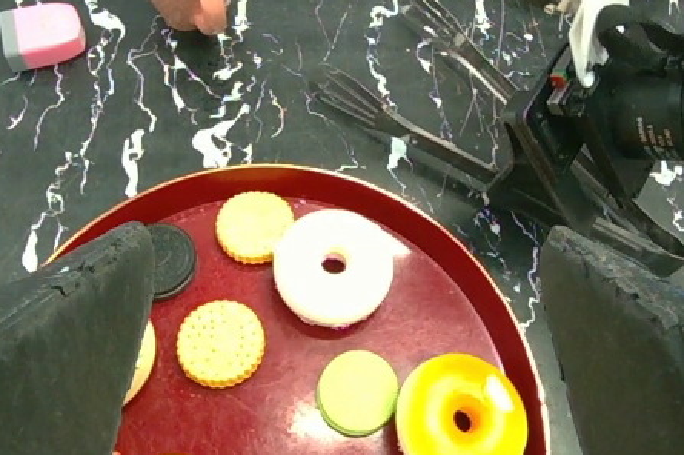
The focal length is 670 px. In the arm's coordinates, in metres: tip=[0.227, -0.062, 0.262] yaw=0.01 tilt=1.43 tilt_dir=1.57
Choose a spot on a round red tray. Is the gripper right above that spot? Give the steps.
Round red tray: pixel (251, 431)
Going straight down, the gripper lands at: (308, 431)
Gap right in the picture ≈ -0.031 m
Gap up in the picture ≈ 0.000 m
Picture right, in the arm's axes = (cos(yaw), sin(yaw)) = (cos(0.01), sin(0.01)) = (1.000, 0.010)
Picture up, in the arm's axes = (-sin(yaw), cos(yaw)) = (-0.010, 1.000)
Move = gap right × picture right + gap up × picture up = -0.031 × (1.000, 0.010) + 0.000 × (-0.010, 1.000) = (-0.031, 0.000) m
New position = tip + move = (0.227, -0.062) + (-0.031, 0.000) = (0.196, -0.062) m
Distance to move = √((-0.031)² + 0.000²) = 0.031 m
Lined up (within 0.02 m)? 0.031 ≥ 0.02, so no
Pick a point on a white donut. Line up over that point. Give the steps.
White donut: pixel (332, 254)
Going straight down, the gripper lands at: (308, 431)
Gap right in the picture ≈ 0.010 m
Gap up in the picture ≈ 0.095 m
Picture right, in the arm's axes = (cos(yaw), sin(yaw)) = (cos(0.01), sin(0.01)) = (1.000, 0.010)
Picture up, in the arm's axes = (-sin(yaw), cos(yaw)) = (-0.010, 1.000)
Move = gap right × picture right + gap up × picture up = 0.010 × (1.000, 0.010) + 0.095 × (-0.010, 1.000) = (0.009, 0.095) m
New position = tip + move = (0.227, -0.062) + (0.009, 0.095) = (0.236, 0.033) m
Distance to move = √(0.009² + 0.095²) = 0.095 m
Already lined up (within 0.02 m)? 0.095 ≥ 0.02, so no
